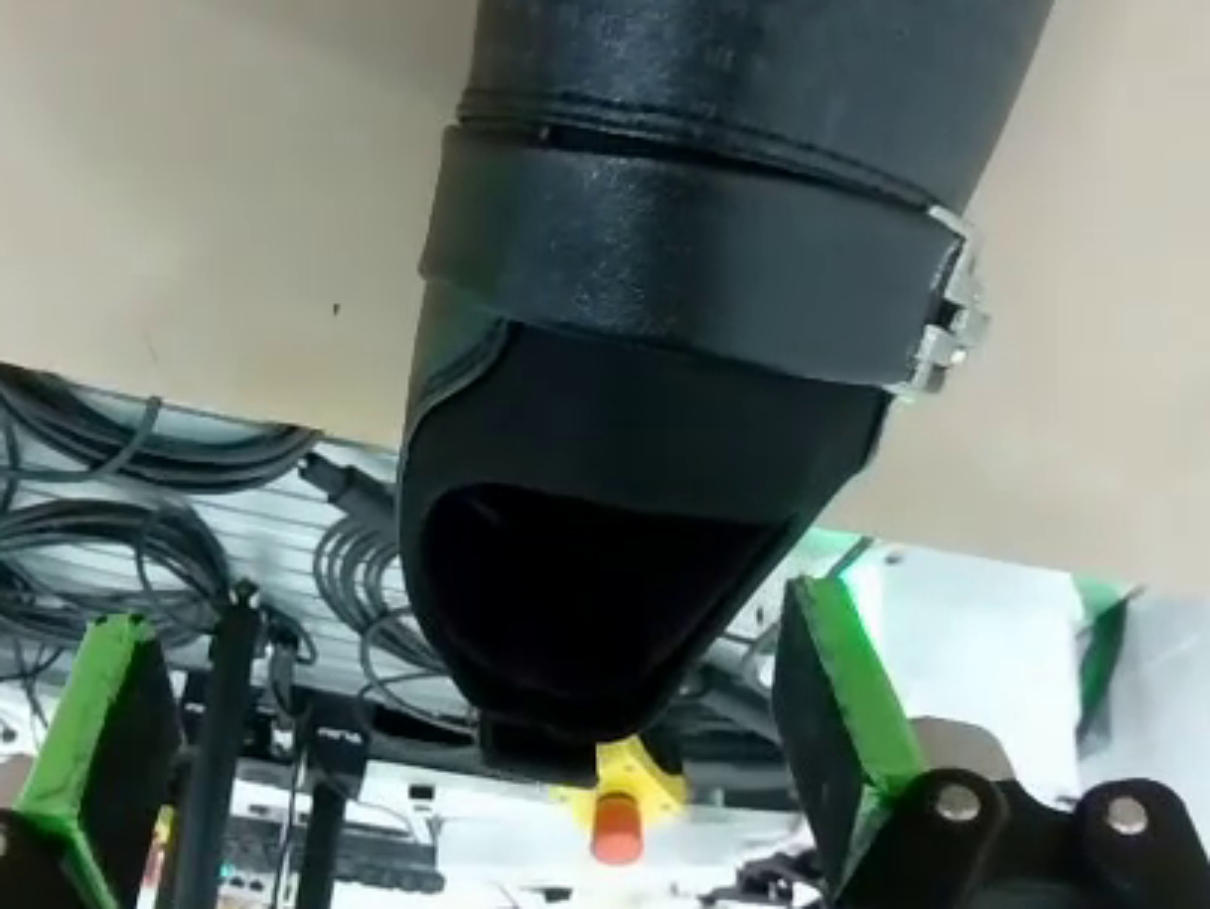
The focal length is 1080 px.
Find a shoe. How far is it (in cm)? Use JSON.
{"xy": [767, 55], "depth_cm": 10.7}
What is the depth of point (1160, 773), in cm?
157.6
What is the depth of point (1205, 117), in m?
0.176
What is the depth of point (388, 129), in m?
0.211
